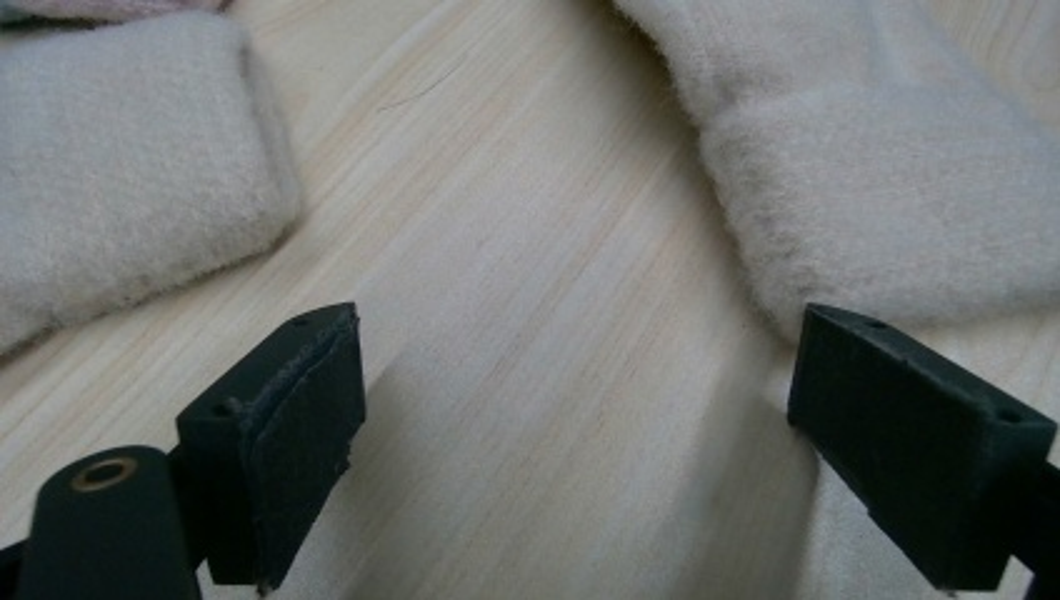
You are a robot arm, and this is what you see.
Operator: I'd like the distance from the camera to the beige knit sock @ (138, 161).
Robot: It's 4.5 inches away.
